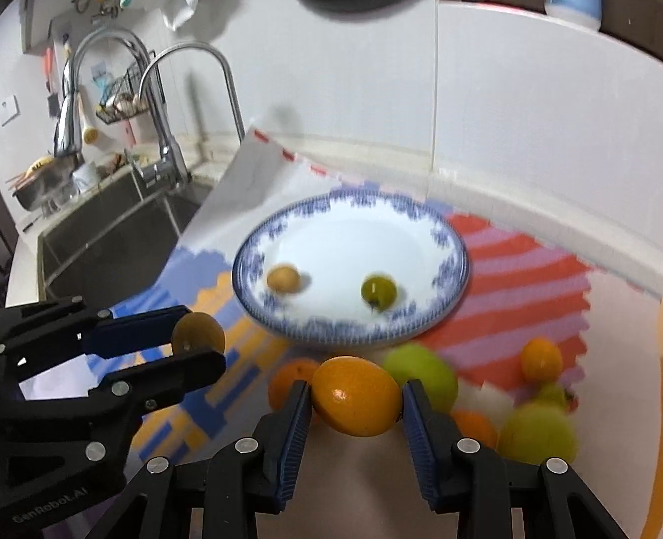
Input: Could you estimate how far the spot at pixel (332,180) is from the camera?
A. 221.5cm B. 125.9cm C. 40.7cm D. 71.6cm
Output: C. 40.7cm
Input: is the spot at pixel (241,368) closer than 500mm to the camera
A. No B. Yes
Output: B. Yes
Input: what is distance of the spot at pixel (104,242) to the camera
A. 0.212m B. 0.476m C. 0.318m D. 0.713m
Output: B. 0.476m
